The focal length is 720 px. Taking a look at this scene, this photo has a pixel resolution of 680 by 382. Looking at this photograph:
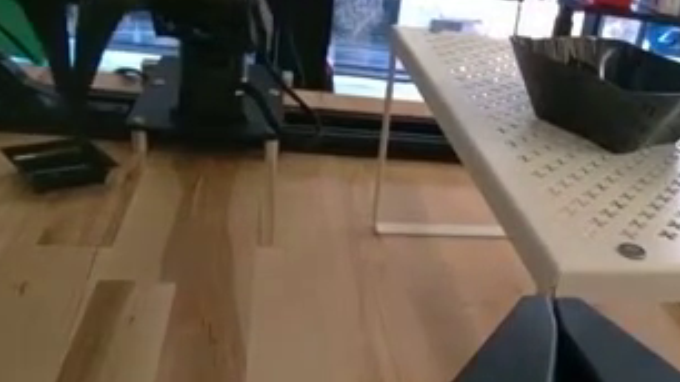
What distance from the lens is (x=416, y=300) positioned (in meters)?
0.471

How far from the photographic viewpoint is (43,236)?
0.512 meters

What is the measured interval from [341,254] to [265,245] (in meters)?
0.052

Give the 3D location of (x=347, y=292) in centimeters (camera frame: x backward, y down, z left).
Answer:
(-47.7, 6.5, -0.7)

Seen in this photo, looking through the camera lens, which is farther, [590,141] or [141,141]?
[141,141]

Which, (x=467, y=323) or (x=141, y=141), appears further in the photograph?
(x=141, y=141)

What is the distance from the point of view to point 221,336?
42.6 cm

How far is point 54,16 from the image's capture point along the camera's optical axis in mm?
449

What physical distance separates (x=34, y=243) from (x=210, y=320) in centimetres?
14.0

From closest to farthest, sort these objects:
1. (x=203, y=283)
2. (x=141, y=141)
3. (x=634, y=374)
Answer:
(x=634, y=374), (x=203, y=283), (x=141, y=141)

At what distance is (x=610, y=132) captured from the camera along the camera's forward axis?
0.305 meters

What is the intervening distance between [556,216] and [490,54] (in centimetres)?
22.9

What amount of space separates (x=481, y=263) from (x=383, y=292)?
87mm

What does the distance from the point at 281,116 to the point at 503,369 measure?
615 millimetres

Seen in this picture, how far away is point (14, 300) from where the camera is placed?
0.446 metres

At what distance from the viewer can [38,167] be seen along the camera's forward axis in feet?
1.908

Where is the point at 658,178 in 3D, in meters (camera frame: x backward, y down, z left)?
(-0.283, -0.005, -0.133)

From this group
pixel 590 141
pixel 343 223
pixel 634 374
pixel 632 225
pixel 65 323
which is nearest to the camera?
pixel 634 374

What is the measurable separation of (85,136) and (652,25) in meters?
2.353

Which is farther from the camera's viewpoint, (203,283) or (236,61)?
(236,61)

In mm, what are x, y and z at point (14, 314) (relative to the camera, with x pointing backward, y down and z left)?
(-436, 67, 173)

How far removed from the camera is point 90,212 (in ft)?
1.795

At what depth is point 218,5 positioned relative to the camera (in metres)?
0.613
